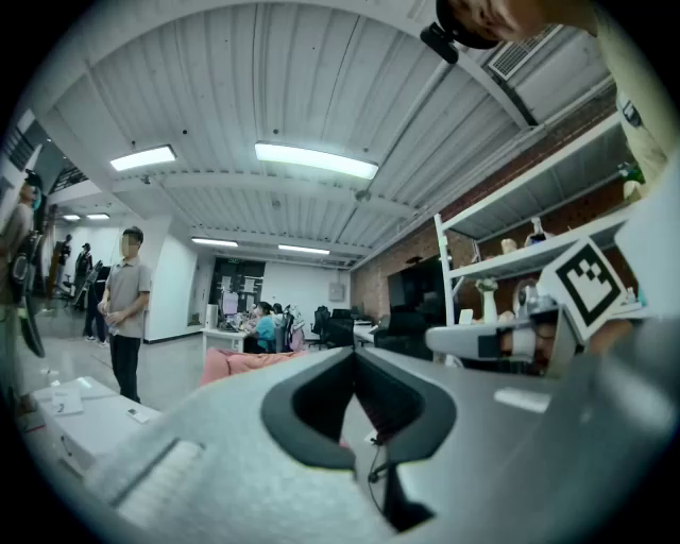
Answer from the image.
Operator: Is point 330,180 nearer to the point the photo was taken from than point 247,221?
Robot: yes
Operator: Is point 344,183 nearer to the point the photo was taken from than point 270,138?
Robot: no
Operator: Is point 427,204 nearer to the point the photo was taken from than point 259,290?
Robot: yes
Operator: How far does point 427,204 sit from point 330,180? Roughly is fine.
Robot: 1.5 m
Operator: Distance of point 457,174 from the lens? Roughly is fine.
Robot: 1.8 m
